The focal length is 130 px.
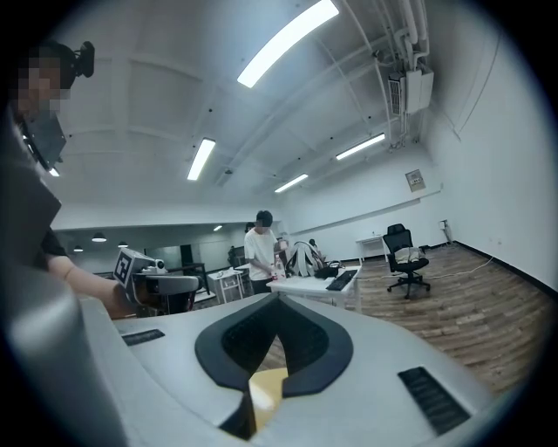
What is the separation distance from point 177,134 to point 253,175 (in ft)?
8.838

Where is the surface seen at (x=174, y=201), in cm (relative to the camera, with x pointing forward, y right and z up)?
(351.0, -320.8, 64.9)

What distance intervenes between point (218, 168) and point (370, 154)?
511.7 cm

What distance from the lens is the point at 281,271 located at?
148.9cm

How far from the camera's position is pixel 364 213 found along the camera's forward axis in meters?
4.021

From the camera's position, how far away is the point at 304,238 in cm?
581.4

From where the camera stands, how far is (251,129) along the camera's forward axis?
8.998 feet

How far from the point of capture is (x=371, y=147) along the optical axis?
3286mm

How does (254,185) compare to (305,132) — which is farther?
(254,185)

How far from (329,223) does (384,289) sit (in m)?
3.306

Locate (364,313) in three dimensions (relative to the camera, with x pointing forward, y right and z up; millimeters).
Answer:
(1484, 1282, -1352)

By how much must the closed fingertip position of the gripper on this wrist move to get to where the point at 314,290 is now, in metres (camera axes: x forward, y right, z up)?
(0.964, 0.342, -0.557)

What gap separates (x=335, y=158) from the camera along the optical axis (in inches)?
157.47

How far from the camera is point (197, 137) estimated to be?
2.572 meters

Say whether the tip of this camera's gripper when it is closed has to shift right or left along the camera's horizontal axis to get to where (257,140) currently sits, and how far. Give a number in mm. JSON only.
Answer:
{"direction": "left", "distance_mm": 456}

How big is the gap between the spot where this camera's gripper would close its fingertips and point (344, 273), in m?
1.384

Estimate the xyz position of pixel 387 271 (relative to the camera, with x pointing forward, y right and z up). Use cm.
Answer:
(256.6, 273.9, -121.7)

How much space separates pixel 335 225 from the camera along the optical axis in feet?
15.830

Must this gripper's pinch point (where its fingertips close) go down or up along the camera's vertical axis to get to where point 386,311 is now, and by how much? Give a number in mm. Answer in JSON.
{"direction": "down", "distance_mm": 1212}

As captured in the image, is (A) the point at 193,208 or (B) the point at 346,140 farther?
(A) the point at 193,208

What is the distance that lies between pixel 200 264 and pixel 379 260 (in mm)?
5796

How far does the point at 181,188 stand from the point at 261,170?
2.758 metres

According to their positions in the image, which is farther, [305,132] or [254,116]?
[305,132]

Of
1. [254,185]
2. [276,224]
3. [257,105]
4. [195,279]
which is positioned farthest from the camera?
[276,224]

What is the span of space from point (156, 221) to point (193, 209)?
1233mm

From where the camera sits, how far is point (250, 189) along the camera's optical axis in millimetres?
5522

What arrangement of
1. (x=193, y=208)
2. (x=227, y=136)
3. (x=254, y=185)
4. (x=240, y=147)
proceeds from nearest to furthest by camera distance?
(x=227, y=136) < (x=240, y=147) < (x=193, y=208) < (x=254, y=185)
